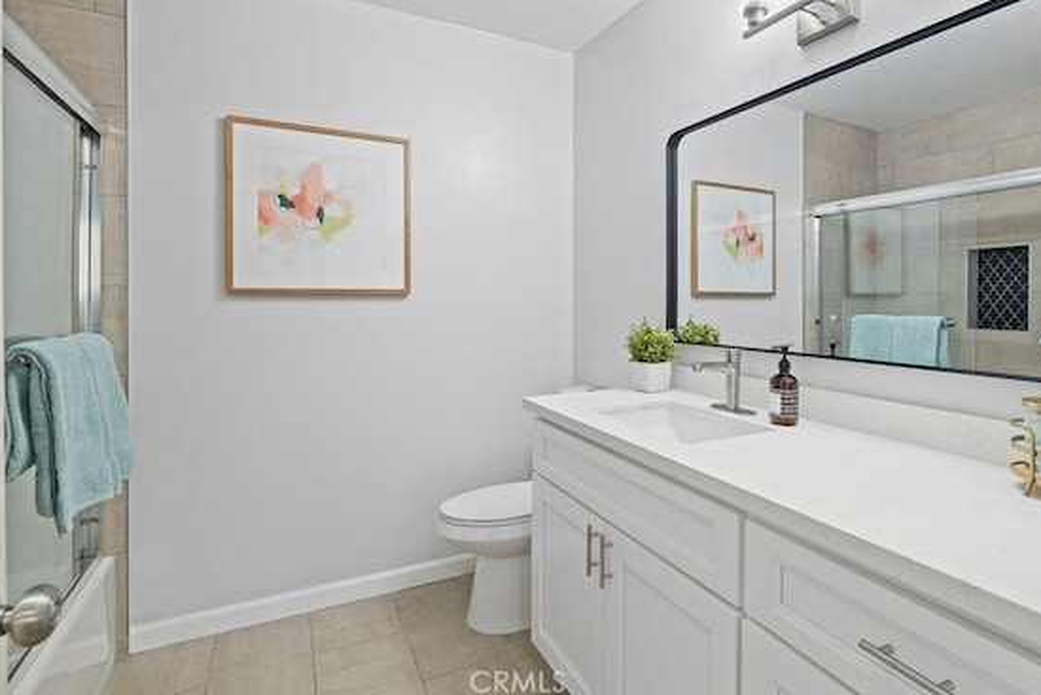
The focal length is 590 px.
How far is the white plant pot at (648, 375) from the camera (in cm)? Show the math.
Edges: (631, 376), (672, 376)
Physical size ≈ 14.1 cm
Size in pixels = 672 − 631 = 41 px
Depth = focal length × physical size ÷ size in pixels = 590 × 14.1 ÷ 41 = 202.9 cm
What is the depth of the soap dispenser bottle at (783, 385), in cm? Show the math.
Edges: (783, 345), (783, 426)
Physical size ≈ 20.9 cm
Size in pixels = 426 − 345 = 81 px
Depth = focal length × physical size ÷ size in pixels = 590 × 20.9 ÷ 81 = 152.2 cm
